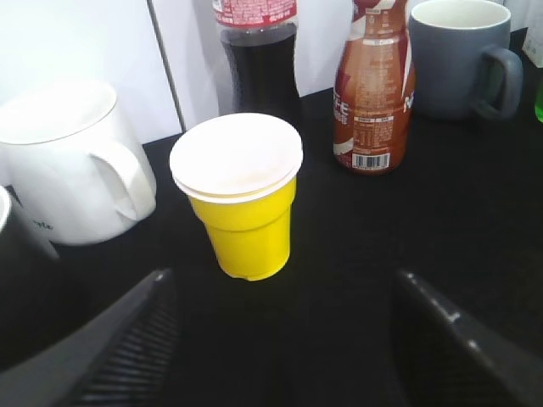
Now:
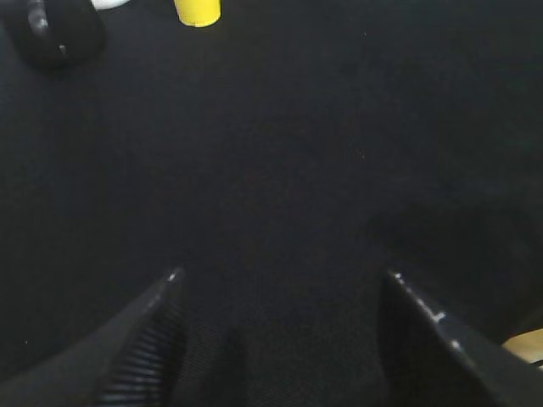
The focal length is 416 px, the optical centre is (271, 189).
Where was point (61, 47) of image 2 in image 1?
out of view
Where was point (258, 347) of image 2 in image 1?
out of view
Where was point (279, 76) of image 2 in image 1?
out of view
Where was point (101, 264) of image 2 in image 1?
out of view
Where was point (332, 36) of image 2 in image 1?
[528, 314]
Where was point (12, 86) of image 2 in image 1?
out of view
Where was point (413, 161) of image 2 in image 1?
out of view
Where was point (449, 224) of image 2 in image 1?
out of view
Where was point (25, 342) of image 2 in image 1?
out of view
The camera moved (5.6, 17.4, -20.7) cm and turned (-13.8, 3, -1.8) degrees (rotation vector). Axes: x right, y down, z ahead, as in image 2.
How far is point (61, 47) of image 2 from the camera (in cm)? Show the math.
In image 1: out of view, so can't triangulate
Depth by eye ≈ 39.4 cm
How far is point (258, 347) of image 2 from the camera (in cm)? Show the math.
In image 1: out of view, so can't triangulate
Depth by eye ≈ 26.3 cm
